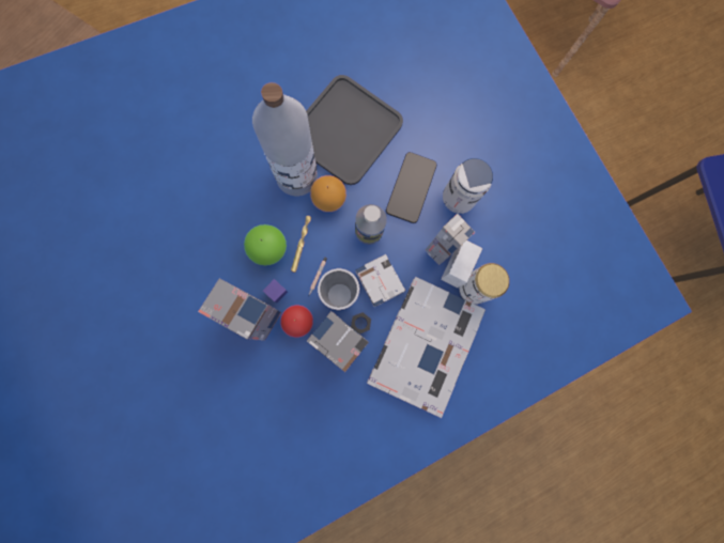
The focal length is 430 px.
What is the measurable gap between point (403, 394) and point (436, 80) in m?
0.701

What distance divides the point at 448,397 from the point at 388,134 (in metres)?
0.574

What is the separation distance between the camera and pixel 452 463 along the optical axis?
1.722 meters

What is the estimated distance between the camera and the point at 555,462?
173.5cm

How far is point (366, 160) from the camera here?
3.083ft

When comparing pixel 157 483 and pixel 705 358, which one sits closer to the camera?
pixel 157 483

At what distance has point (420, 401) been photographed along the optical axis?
0.835m

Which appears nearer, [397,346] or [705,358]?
[397,346]

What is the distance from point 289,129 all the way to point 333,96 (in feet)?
1.100

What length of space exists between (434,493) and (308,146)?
1501 mm

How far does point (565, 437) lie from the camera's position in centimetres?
175.3

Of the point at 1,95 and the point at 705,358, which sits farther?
the point at 705,358

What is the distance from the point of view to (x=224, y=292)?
72.6cm

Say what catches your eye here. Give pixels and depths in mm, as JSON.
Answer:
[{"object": "can", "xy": [486, 283], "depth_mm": 780}, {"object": "tray", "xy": [350, 128], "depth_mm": 951}, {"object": "book", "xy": [427, 346], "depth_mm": 854}]

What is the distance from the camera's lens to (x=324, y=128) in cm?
94.9

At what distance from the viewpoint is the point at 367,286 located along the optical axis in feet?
2.846

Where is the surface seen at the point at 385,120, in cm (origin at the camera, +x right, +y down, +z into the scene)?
(5.2, -33.7, 95.8)

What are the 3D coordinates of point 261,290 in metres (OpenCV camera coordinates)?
(-0.203, 0.038, 0.887)
